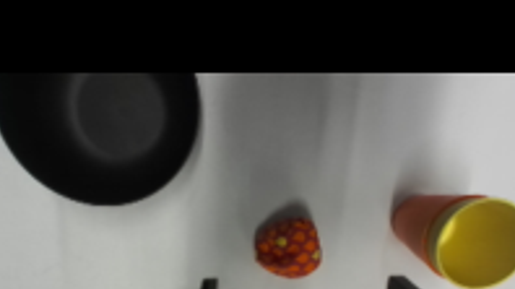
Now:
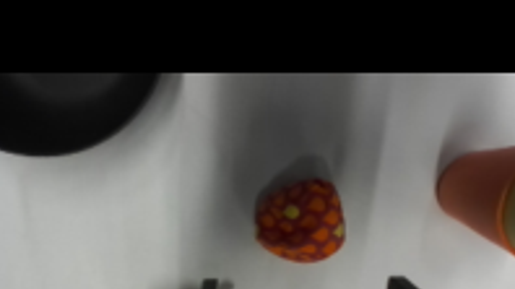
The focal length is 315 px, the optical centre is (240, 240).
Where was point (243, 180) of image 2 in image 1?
[244, 216]
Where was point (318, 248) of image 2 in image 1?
[301, 267]
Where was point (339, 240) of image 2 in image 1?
[316, 262]
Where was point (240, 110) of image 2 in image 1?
[243, 166]
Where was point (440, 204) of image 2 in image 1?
[395, 232]
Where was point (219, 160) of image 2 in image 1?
[227, 201]
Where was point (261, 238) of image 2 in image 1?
[259, 260]
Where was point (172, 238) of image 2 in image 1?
[191, 259]
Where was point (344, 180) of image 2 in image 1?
[321, 216]
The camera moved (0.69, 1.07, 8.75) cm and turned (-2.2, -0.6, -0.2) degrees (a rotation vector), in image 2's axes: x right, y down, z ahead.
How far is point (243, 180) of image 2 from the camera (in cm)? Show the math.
Same point in image 1: (244, 216)
Lens distortion: small
Corrected for the turn = (244, 216) rotated by (2.2, 0.6, 0.2) degrees = (247, 204)
Parallax in y = 204 − 180 = 24 px
Pixels from centre = 204 − 240 = -36 px
Depth = (focal length × move down − pixels from centre × move ahead) / parallax = (315 × 1.07 − (-36) × 8.75) / 24 = (337.05 − (-315)) / 24 = 652.05 / 24 = 27.2 cm
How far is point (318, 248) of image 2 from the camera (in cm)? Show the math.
Same point in image 1: (301, 267)
Lens distortion: small
Corrected for the turn = (301, 267) rotated by (2.2, 0.6, 0.2) degrees = (304, 255)
Parallax in x = 304 − 318 = -14 px
Pixels from centre = 304 − 240 = 64 px
Depth = (focal length × move right − pixels from centre × move ahead) / parallax = (315 × 0.69 − 64 × 8.75) / (-14) = (217.35 − 560) / (-14) = -342.65 / (-14) = 24.5 cm
